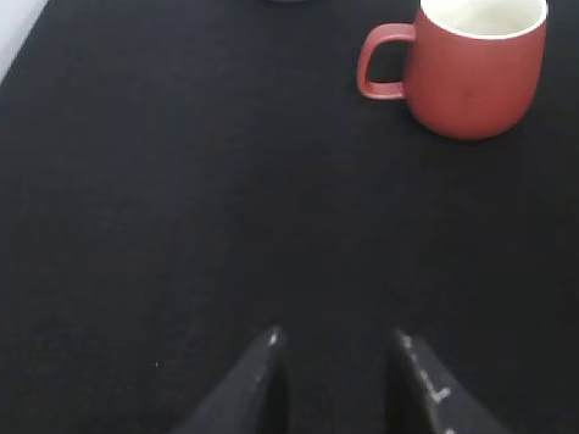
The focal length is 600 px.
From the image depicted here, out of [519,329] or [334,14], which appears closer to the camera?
[519,329]

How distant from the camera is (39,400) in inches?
11.68

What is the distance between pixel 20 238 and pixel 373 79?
0.264m

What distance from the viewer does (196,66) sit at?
0.472 m

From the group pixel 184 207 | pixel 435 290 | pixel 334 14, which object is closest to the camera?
pixel 435 290

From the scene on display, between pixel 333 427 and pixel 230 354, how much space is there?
6.3 cm

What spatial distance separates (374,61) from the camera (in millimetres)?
465

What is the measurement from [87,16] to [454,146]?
0.335 m

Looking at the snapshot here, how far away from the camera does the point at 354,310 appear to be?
315 millimetres

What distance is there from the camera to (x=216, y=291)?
33.0 centimetres

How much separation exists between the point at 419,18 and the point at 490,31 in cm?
6.1

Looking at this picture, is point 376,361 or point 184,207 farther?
point 184,207

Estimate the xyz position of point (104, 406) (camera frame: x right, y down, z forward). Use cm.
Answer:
(-8.7, 9.0, 29.2)

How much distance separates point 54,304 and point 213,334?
0.299 feet

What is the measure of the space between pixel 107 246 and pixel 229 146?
105mm

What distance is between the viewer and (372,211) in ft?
1.181

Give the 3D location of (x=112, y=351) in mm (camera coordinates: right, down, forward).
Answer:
(-89, 68, 311)

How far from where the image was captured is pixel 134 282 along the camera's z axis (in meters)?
0.339

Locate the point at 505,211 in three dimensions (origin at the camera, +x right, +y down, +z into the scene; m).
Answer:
(0.129, -0.003, 0.353)

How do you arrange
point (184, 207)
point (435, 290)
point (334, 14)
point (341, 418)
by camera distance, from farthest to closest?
point (334, 14) > point (184, 207) > point (435, 290) > point (341, 418)

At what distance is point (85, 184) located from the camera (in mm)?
392

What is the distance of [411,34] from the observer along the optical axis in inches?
15.11

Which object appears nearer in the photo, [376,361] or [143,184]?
[376,361]
